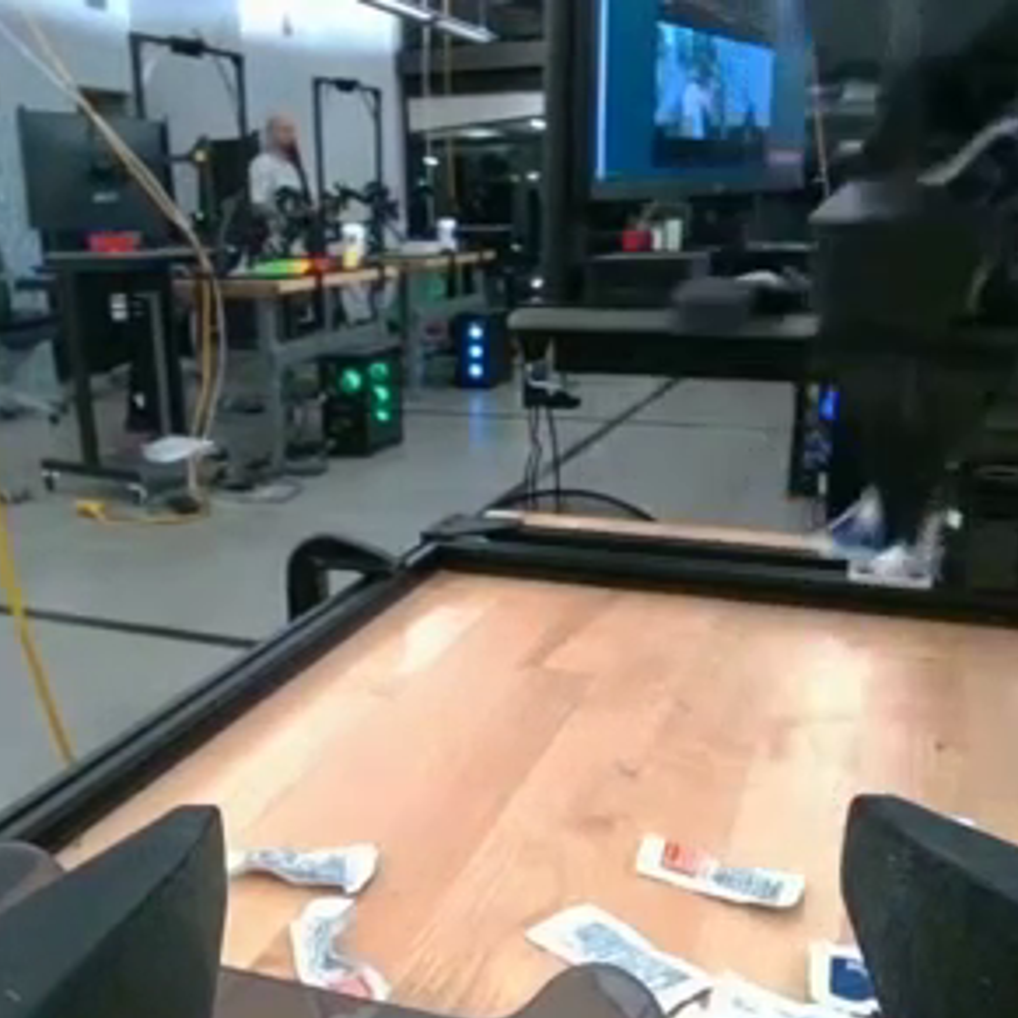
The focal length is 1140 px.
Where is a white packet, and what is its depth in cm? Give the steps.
Location: (589, 939)
Edges: (550, 918), (697, 992)
Apparent span = sqrt((697 - 550)^2 + (992 - 918)^2) = 165 px
Real span: about 5.9 cm
Distance from the camera = focal length * real span / apparent span = 1140 * 5.9 / 165 = 40.8 cm
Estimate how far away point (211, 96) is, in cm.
481.1
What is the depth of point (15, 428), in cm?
540.4
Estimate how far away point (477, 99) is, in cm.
491.1
